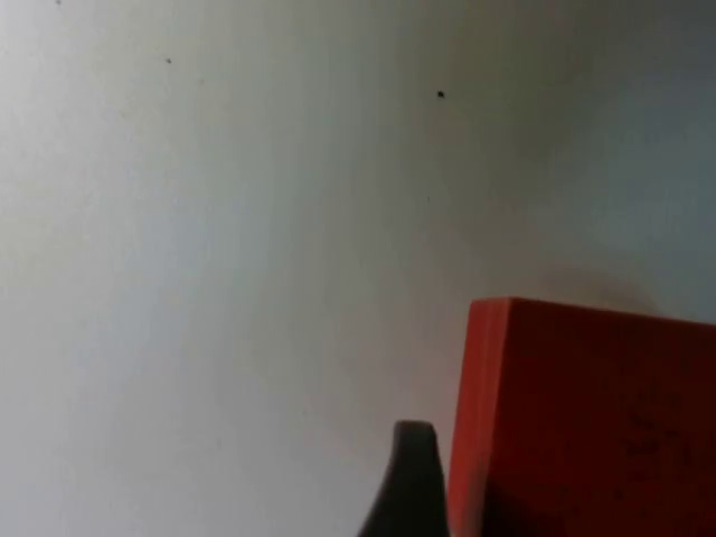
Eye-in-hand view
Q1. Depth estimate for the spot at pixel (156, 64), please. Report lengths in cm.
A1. It's about 16.9 cm away.

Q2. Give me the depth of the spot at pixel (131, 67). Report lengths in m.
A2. Close to 0.169 m.

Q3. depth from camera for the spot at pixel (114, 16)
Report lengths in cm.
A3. 17.0 cm or so.

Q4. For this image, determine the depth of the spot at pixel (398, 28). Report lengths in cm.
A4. Approximately 16.8 cm.

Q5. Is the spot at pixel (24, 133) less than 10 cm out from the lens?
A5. No

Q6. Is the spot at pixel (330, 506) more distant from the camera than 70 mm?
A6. Yes

